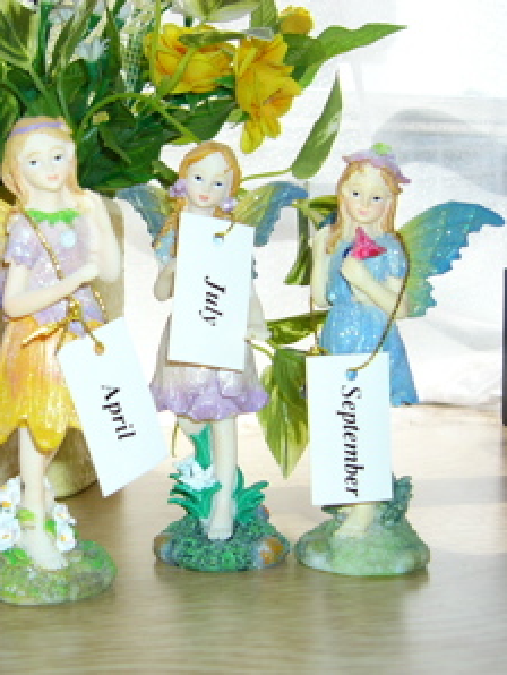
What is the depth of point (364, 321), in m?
0.295
